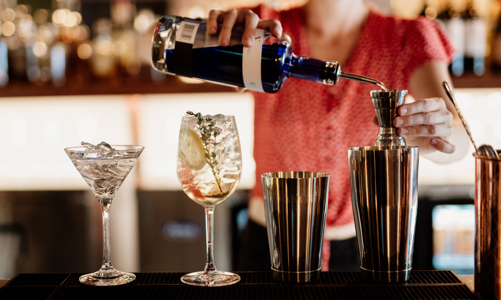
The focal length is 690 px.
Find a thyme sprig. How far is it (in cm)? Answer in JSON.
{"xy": [208, 142], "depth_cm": 89.0}
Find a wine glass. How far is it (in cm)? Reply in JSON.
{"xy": [208, 179], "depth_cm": 90.1}
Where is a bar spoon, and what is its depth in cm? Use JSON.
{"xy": [483, 147], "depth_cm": 81.7}
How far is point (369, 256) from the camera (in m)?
0.88
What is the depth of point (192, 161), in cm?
89.8
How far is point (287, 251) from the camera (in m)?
0.86
